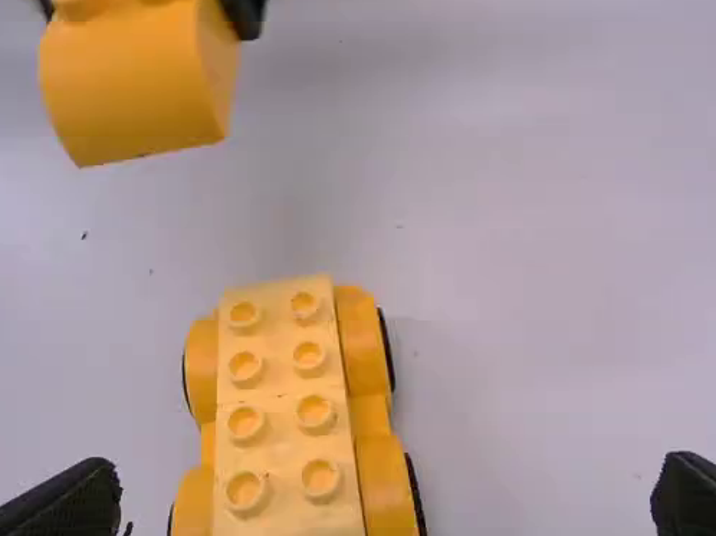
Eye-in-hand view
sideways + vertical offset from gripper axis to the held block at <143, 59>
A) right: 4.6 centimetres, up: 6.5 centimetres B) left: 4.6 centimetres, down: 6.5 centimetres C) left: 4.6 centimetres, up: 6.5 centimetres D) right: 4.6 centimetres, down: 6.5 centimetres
C
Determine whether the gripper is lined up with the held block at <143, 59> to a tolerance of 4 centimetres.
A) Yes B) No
B
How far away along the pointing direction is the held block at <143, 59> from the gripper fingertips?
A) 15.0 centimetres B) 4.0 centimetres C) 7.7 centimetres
B
